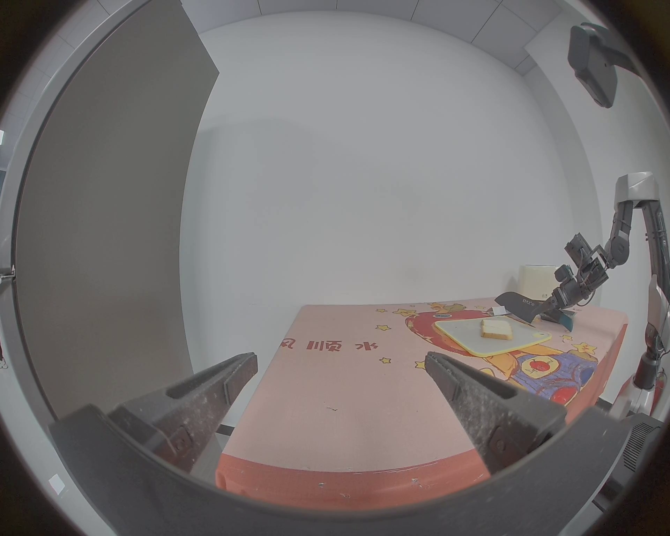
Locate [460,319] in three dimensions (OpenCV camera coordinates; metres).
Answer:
(0.365, 0.152, 0.456)

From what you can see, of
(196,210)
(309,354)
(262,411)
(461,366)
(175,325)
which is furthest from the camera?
(196,210)

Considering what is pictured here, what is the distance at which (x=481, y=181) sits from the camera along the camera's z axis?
0.689m

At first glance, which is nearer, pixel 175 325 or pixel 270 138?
pixel 175 325

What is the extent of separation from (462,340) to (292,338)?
0.362 metres

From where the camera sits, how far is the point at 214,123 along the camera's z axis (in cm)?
62.1

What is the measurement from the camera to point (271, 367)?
0.255 meters

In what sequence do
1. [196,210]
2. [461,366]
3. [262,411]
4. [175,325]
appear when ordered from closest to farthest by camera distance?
[461,366] → [262,411] → [175,325] → [196,210]

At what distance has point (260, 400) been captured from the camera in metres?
0.180

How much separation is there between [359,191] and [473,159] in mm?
634

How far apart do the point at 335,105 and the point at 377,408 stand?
3.280 feet

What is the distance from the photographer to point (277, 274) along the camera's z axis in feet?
2.156

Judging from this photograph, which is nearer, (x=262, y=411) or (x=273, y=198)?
(x=262, y=411)

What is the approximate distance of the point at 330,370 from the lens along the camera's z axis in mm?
258

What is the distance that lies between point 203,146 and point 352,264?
0.858 metres

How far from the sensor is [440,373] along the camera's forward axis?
0.259 feet

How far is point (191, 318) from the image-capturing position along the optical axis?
645 millimetres

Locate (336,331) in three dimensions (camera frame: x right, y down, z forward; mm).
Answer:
(5, 150, 416)

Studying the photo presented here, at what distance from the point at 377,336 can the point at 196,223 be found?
785 millimetres

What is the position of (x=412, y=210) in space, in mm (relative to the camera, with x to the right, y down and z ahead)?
(311, -228, 678)

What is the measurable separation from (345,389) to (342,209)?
59.0 cm

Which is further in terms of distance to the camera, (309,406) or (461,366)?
(309,406)

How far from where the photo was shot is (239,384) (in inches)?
3.07
